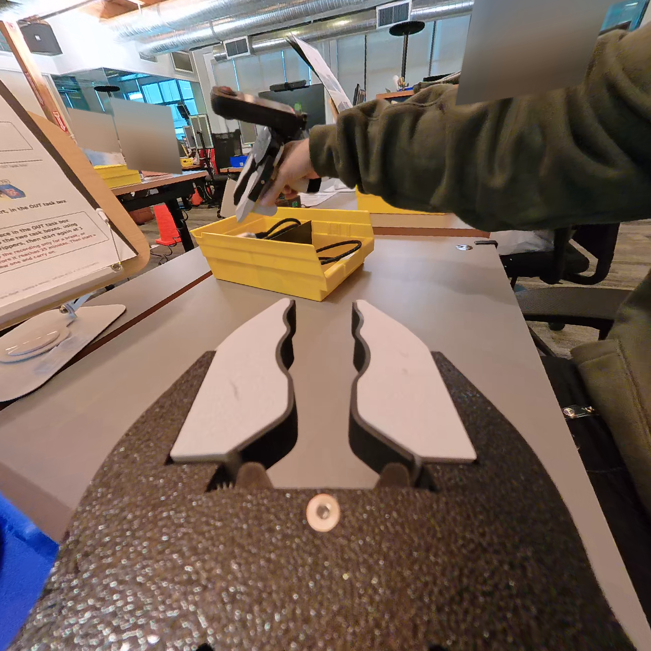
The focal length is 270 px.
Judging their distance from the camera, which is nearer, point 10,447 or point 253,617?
point 253,617

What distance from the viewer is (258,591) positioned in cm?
4.1

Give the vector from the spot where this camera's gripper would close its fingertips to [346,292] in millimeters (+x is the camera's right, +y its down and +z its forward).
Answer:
(39, -49, 345)

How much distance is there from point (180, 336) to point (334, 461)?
1.002ft

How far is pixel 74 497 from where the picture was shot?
0.228 m

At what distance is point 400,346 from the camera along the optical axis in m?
0.095

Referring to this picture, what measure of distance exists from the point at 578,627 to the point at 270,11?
283.31 inches

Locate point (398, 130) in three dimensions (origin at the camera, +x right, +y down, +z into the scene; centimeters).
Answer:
(8.8, -23.4, 32.8)

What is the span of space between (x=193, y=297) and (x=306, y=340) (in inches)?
10.75

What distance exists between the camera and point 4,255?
1.013ft

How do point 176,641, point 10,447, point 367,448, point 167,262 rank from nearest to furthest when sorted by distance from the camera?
point 176,641 → point 367,448 → point 10,447 → point 167,262

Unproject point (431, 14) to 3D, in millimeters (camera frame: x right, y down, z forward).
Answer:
(1819, -5335, 4689)

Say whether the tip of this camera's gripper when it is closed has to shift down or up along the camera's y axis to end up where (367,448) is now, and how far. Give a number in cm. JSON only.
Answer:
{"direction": "down", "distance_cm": 4.3}

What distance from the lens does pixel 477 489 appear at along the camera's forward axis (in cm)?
5.6

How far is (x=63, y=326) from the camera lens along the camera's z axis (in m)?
0.449

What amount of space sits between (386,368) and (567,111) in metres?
0.351

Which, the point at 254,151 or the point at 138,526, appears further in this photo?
the point at 254,151

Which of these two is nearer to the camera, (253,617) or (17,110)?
(253,617)

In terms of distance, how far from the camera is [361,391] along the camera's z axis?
7.8 centimetres

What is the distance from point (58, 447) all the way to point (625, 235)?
3.867m

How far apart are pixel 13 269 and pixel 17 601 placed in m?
0.318

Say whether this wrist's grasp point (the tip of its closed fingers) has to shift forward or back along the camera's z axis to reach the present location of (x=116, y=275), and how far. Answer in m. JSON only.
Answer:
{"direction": "forward", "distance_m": 0.252}

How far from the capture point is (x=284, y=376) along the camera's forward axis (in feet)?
0.271

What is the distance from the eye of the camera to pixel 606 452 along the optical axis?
0.809 feet

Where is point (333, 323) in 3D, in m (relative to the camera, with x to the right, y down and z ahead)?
(0.012, -0.003, 0.411)

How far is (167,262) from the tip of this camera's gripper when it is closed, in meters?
0.686

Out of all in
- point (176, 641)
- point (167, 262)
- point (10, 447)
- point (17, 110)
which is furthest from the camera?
point (167, 262)
